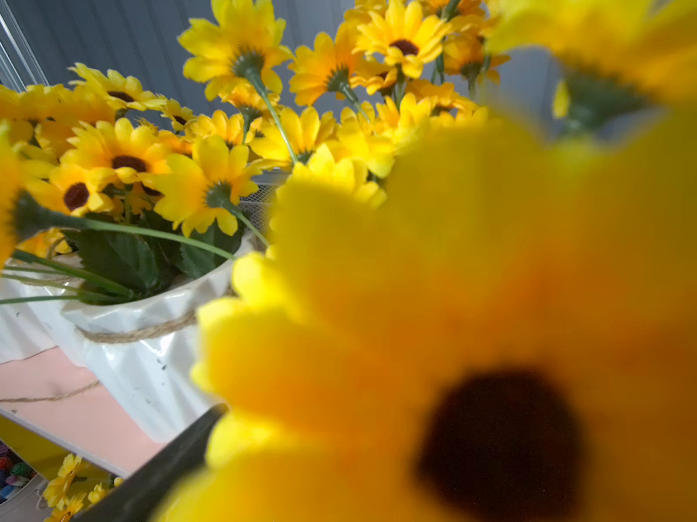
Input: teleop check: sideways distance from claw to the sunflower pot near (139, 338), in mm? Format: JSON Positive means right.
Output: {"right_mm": -99}
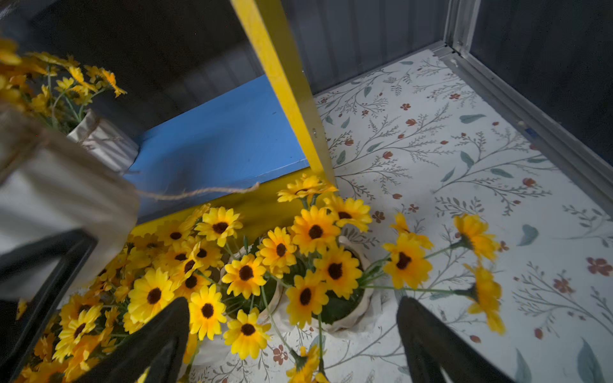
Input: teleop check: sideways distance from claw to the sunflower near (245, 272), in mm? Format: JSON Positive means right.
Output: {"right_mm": -47}
